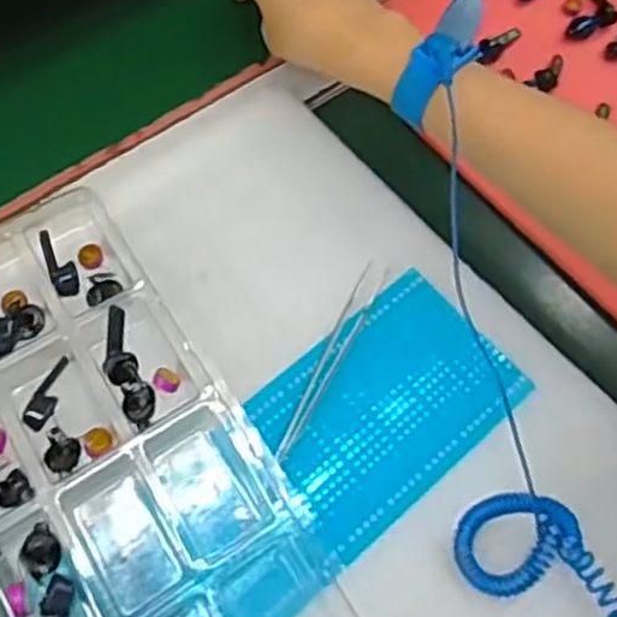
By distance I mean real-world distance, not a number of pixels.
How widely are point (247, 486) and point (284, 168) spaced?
192mm

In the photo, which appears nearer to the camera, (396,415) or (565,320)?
(396,415)

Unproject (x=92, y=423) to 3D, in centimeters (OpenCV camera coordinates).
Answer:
(-9.4, 4.7, 35.9)

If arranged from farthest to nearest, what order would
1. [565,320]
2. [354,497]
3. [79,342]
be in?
[565,320] → [354,497] → [79,342]

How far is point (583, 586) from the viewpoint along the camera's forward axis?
15.47 inches

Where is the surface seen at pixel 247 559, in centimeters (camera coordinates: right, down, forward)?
(-2.7, 9.9, 36.0)

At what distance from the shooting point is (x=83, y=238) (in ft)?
1.26

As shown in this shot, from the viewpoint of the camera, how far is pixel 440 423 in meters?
0.42

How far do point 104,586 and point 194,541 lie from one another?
1.55 inches

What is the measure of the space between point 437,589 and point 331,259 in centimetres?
16.7

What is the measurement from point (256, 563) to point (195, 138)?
24.4cm

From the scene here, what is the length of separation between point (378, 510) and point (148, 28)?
0.42m

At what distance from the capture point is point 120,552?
1.131 ft

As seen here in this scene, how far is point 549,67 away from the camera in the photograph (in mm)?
510

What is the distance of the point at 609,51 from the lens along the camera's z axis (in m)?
0.53

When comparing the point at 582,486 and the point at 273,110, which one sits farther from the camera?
the point at 273,110

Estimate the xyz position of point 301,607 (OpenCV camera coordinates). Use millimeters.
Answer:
(-5, 116, 358)

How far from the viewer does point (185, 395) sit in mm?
369

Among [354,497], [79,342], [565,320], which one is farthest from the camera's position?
[565,320]

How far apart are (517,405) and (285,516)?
0.452ft

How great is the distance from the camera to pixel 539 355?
17.31 inches

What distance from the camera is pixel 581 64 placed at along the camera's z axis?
521mm
